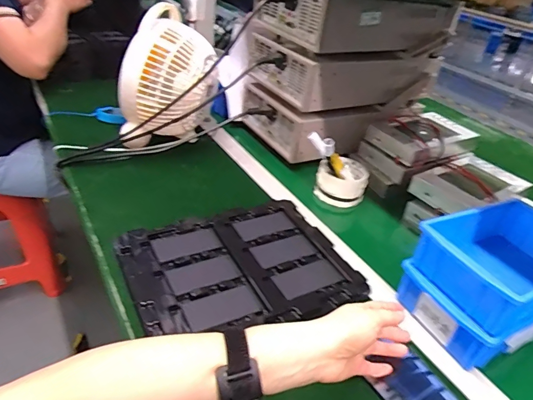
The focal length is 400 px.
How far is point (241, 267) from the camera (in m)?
0.523
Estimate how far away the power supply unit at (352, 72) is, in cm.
85.2
